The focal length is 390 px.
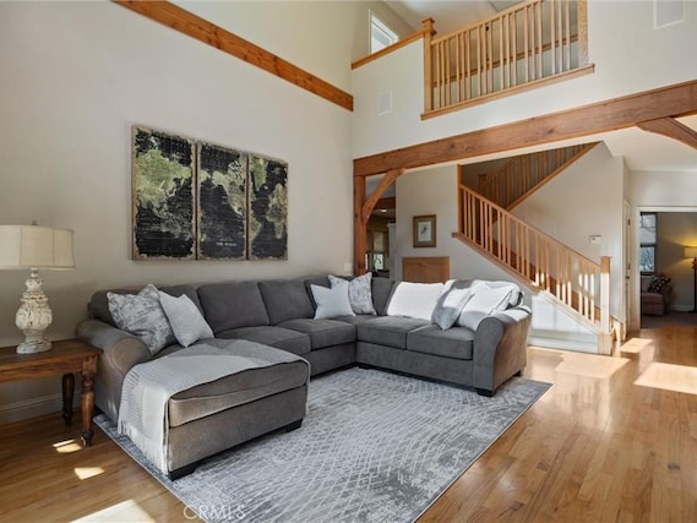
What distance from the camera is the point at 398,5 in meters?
6.38

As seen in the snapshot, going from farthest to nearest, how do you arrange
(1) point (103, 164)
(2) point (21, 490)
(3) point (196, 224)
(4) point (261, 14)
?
(4) point (261, 14)
(3) point (196, 224)
(1) point (103, 164)
(2) point (21, 490)

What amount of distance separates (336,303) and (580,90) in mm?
3175

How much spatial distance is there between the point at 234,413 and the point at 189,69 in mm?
3224

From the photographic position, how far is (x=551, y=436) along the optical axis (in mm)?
2459

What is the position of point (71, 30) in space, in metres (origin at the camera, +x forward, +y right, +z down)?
(3.00, -2.11, -1.76)

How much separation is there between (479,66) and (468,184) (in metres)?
3.62

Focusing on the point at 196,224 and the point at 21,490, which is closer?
the point at 21,490

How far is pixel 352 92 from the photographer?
5.66m

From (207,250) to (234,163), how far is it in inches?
37.9

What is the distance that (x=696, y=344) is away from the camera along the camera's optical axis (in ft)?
16.6

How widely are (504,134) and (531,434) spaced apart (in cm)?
305

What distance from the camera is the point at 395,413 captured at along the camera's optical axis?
2.78 m

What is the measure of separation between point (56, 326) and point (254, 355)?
1.60m

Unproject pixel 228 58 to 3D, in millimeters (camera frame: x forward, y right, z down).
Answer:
(4096, -1249, -2113)

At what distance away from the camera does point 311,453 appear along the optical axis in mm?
2207

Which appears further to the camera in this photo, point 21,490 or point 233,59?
point 233,59

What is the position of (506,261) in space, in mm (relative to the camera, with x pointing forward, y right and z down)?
(5958, 2391, 1)

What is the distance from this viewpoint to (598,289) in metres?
5.48

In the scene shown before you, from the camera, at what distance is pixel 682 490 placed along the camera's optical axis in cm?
189

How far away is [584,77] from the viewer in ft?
12.2

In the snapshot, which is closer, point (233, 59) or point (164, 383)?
point (164, 383)

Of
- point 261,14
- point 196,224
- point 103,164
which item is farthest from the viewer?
point 261,14
